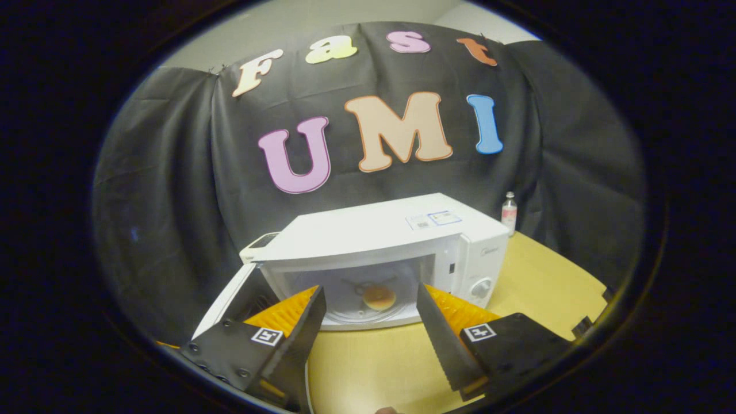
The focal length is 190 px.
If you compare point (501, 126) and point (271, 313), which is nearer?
point (271, 313)

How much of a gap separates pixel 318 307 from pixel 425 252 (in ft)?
0.639

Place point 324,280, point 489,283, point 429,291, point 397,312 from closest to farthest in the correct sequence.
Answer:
point 429,291 < point 489,283 < point 397,312 < point 324,280

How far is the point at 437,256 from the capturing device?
0.271 meters

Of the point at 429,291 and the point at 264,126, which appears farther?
the point at 264,126

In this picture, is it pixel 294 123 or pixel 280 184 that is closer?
pixel 294 123

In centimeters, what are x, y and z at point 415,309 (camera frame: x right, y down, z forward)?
(10.5, 24.7, 35.1)

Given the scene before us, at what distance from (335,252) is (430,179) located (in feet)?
1.781

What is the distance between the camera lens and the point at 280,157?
0.637 metres

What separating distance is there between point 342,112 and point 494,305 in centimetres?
82.3

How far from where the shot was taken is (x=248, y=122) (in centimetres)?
57.1

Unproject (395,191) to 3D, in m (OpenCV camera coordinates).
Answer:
(0.104, -0.084, 0.688)

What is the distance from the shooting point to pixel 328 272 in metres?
0.531

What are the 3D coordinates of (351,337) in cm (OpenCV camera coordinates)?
(-3.9, 32.8, 33.0)

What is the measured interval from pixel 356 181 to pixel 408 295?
46.9 centimetres

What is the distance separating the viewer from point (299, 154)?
63.8 cm

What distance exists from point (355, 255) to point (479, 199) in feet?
2.256

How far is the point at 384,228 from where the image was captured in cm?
32.8

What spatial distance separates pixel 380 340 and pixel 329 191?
57.5cm

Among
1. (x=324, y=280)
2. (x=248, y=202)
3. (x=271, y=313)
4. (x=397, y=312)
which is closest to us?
(x=271, y=313)

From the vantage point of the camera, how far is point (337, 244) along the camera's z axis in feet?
0.953

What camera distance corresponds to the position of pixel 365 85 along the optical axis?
543 millimetres

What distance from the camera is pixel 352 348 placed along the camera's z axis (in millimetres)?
297
